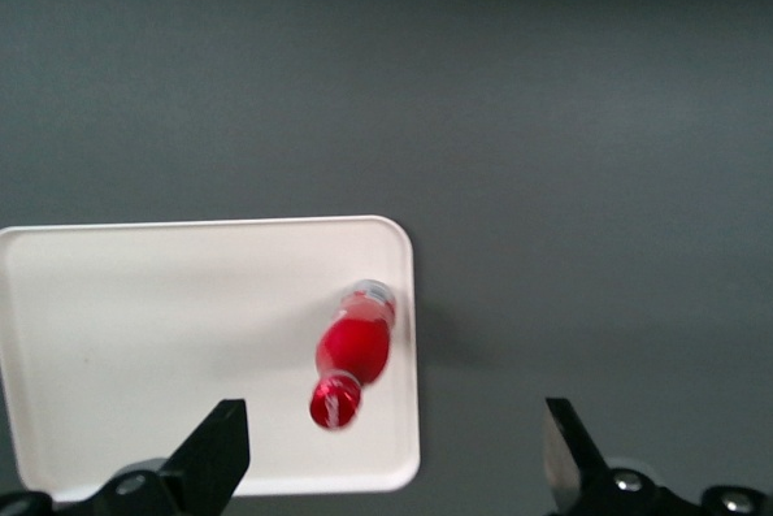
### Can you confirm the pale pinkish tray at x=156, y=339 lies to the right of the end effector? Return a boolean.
False

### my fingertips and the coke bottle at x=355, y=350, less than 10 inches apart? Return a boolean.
True

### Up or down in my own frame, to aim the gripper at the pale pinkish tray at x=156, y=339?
Down

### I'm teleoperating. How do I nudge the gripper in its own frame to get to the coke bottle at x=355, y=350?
1.4 inches to the left, 1.7 inches down, 6.6 inches forward

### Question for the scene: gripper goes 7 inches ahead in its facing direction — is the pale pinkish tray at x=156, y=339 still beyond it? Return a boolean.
True

